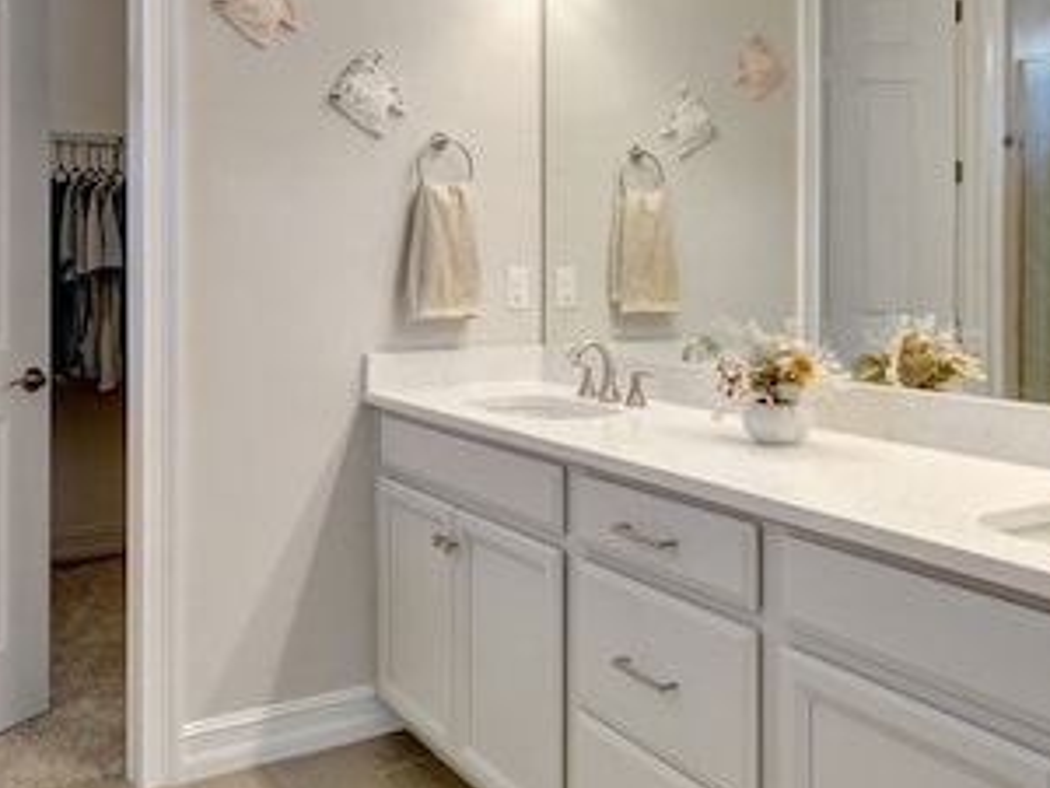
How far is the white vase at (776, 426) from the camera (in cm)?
196.9
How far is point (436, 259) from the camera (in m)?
2.75
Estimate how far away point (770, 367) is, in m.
1.98
